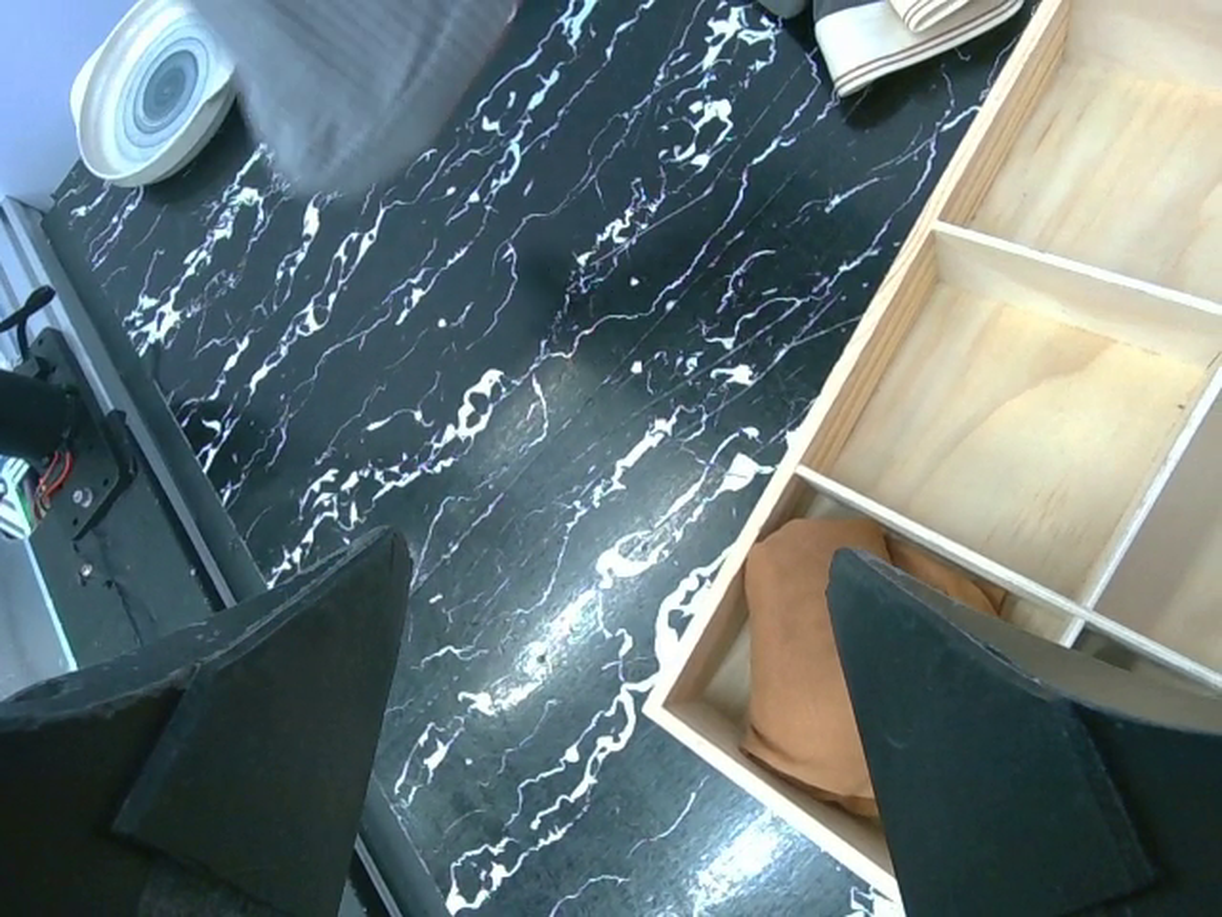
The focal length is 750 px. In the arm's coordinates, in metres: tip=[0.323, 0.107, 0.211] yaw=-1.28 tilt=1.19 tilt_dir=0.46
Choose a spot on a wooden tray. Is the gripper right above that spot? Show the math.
Wooden tray: pixel (1016, 411)
Spot straight below the gripper: (770, 618)
Gap right in the picture ≈ 0.098 m
Gap up in the picture ≈ 0.081 m
Picture right, in the arm's axes = (cos(yaw), sin(yaw)) = (cos(-1.28), sin(-1.28)) = (0.287, -0.958)
Picture up, in the arm's axes = (-sin(yaw), cos(yaw)) = (0.958, 0.287)
Move = gap right × picture right + gap up × picture up = 0.098 × (0.287, -0.958) + 0.081 × (0.958, 0.287) = (0.106, -0.071) m
New position = tip + move = (0.323, 0.107) + (0.106, -0.071) = (0.429, 0.036) m
Length of the move = √(0.106² + (-0.071)²) = 0.128 m
Lined up (within 0.02 m)? 0.128 ≥ 0.02, so no
